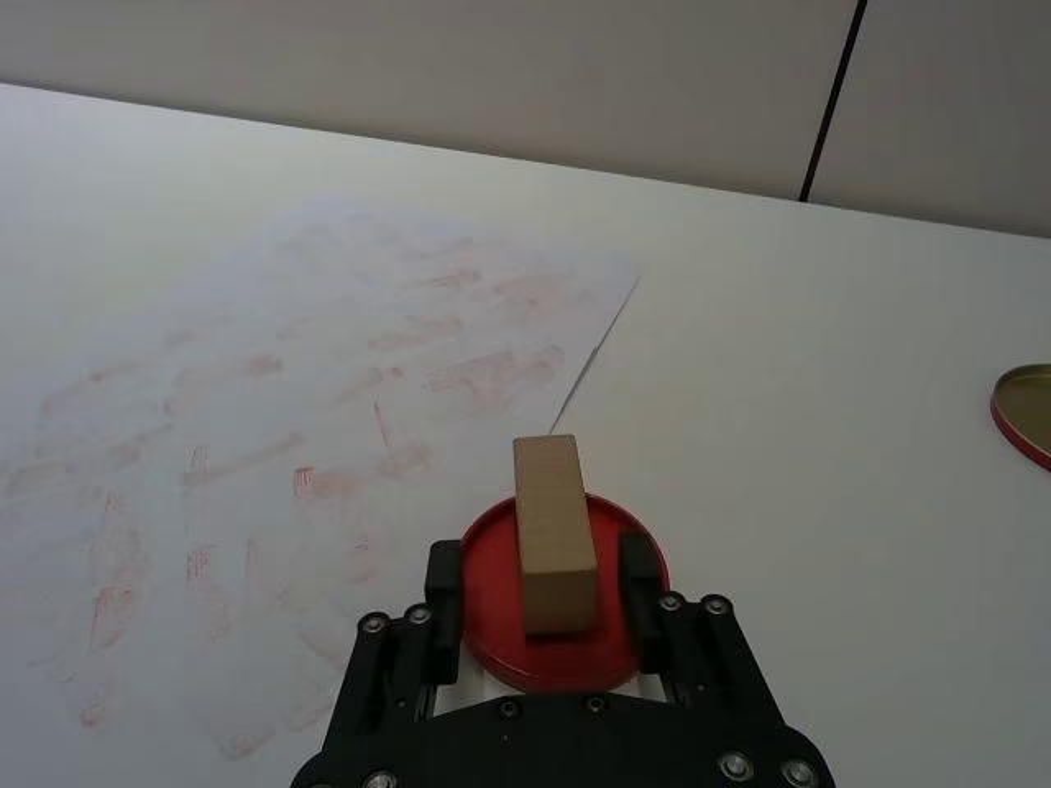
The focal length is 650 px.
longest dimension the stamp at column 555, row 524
Roughly 0.054 metres at its longest.
